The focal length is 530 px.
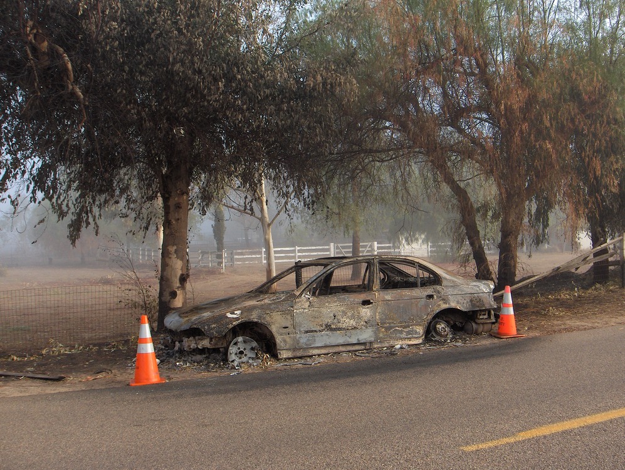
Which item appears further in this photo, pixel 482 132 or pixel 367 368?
pixel 482 132

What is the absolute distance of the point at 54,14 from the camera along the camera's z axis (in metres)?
7.60

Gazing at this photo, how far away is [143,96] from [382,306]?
5.16 m

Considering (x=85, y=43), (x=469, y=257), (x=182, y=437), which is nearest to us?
(x=182, y=437)

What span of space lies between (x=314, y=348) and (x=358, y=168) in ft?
20.0

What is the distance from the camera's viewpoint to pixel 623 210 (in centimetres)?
1409

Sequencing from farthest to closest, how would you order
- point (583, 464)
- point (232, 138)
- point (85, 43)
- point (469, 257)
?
point (469, 257), point (232, 138), point (85, 43), point (583, 464)

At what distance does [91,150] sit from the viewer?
29.9 ft

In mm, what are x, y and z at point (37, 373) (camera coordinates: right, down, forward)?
(-3805, 1924, 7383)

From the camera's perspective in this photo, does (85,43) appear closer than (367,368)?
No

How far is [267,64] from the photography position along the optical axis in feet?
30.9

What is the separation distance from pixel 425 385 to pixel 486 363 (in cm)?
141

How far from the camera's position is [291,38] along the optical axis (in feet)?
33.5

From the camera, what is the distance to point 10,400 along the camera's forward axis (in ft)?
19.4

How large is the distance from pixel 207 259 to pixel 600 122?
103 ft

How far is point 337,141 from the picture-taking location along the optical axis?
11203 millimetres

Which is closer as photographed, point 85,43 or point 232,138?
point 85,43

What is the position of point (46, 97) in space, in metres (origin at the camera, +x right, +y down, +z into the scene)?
(-4.06, -2.10, 8.13)

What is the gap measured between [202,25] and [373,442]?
689cm

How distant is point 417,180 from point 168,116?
298 inches

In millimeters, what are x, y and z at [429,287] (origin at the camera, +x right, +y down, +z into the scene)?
(1792, 814, 8188)

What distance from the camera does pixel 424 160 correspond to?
40.1 feet

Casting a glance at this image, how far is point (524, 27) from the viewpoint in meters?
10.9
